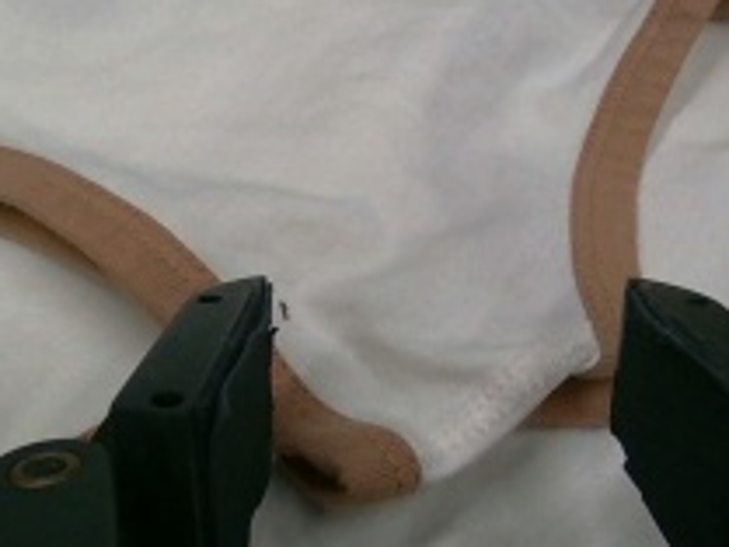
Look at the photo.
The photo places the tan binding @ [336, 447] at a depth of 0.113 m.
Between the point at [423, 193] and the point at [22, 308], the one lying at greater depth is the point at [423, 193].
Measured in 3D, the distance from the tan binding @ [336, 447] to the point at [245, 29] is 0.102 m.
